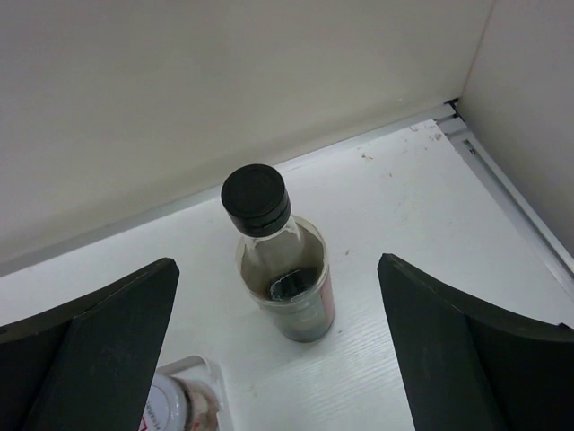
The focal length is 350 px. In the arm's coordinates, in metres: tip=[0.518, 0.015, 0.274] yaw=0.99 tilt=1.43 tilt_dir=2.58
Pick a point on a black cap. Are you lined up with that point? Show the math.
Black cap: at (254, 193)
Spot straight below the gripper: (324, 364)
Gap right in the picture ≈ -0.010 m
Gap up in the picture ≈ 0.035 m
Picture right, in the arm's axes = (cos(yaw), sin(yaw)) = (cos(0.99), sin(0.99)) = (0.549, 0.836)
Picture up, in the arm's axes = (-sin(yaw), cos(yaw)) = (-0.836, 0.549)
Move = gap right * picture right + gap up * picture up = -0.010 * (0.549, 0.836) + 0.035 * (-0.836, 0.549) = (-0.035, 0.011) m
Target = tip + move = (0.518, 0.015) + (-0.035, 0.011) = (0.483, 0.026) m
Length of the move = sqrt((-0.035)^2 + 0.011^2) = 0.037 m
Lined up (within 0.02 m)? 0.037 >= 0.02, so no
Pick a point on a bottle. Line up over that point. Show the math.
Bottle: at (282, 262)
Spot straight below the gripper: (324, 364)
Gap right in the picture ≈ -0.009 m
Gap up in the picture ≈ 0.028 m
Picture right, in the arm's axes = (cos(yaw), sin(yaw)) = (cos(0.99), sin(0.99)) = (0.549, 0.836)
Picture up, in the arm's axes = (-sin(yaw), cos(yaw)) = (-0.836, 0.549)
Move = gap right * picture right + gap up * picture up = -0.009 * (0.549, 0.836) + 0.028 * (-0.836, 0.549) = (-0.028, 0.008) m
Target = tip + move = (0.518, 0.015) + (-0.028, 0.008) = (0.490, 0.023) m
Length of the move = sqrt((-0.028)^2 + 0.008^2) = 0.029 m
Lined up already (within 0.02 m)? 0.029 >= 0.02, so no
